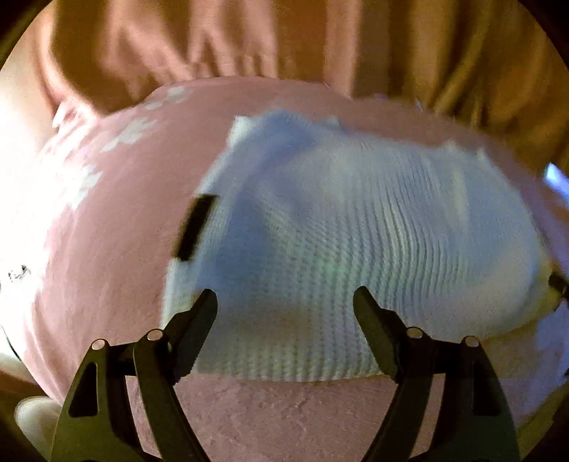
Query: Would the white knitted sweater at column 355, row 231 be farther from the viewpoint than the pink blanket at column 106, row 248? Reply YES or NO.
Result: NO
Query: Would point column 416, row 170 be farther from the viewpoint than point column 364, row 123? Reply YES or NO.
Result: NO
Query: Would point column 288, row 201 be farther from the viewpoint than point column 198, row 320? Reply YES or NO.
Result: YES
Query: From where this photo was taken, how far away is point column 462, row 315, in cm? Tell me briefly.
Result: 12.2 cm from the camera.
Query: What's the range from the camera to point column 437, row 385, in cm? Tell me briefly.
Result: Looks like 10.6 cm.
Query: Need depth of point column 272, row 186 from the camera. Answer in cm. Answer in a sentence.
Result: Point column 272, row 186 sits about 15.9 cm away.
